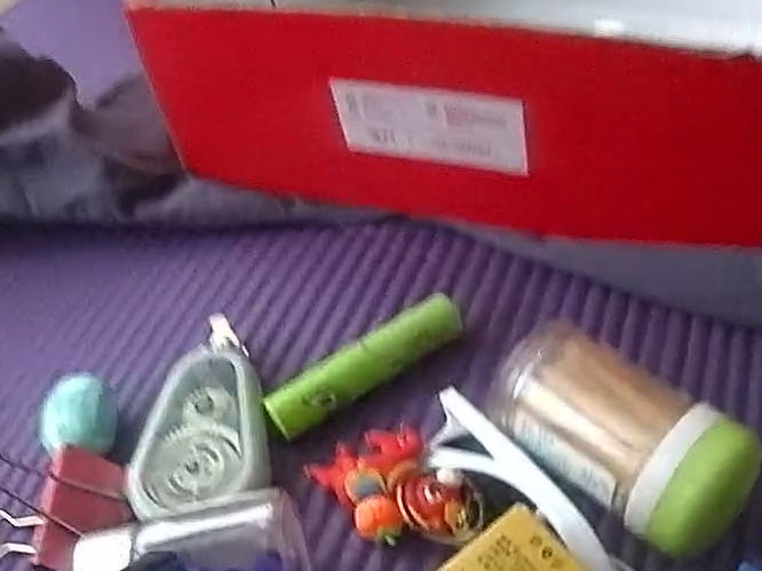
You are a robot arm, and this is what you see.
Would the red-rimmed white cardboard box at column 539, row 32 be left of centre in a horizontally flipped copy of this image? Yes
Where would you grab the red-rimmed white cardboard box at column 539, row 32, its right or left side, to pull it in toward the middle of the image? Left
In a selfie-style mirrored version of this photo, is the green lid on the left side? Yes
